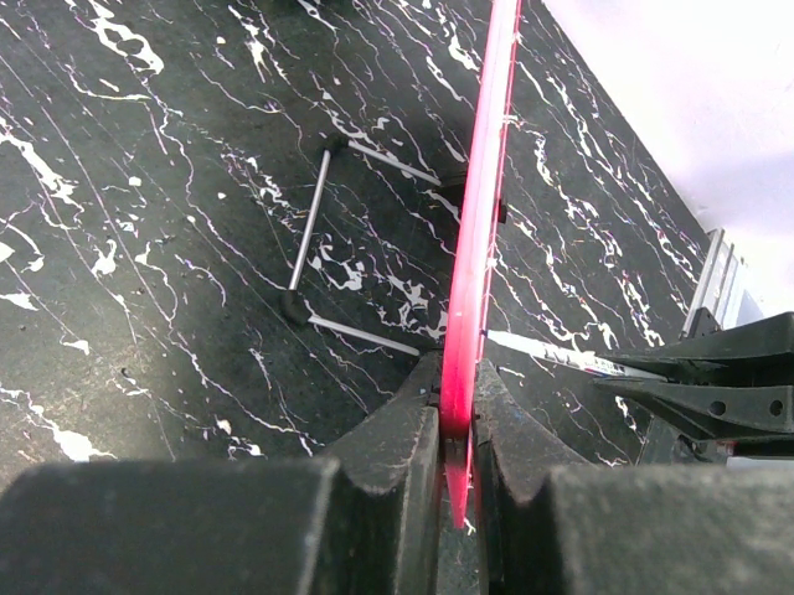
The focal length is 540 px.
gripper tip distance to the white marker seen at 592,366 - 21.0 centimeters
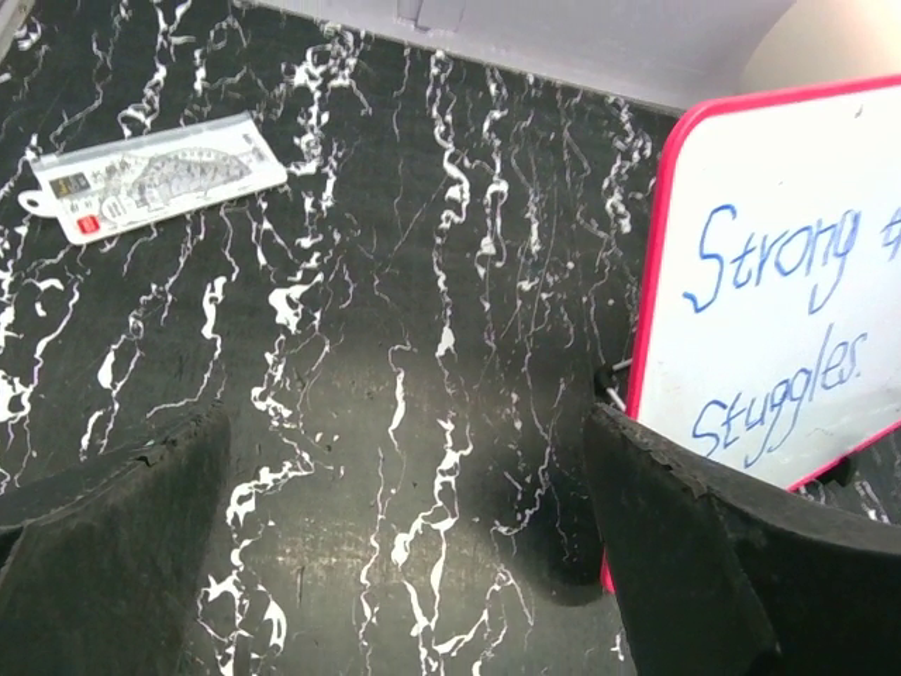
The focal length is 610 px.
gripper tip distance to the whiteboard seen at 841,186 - 31.5 centimeters
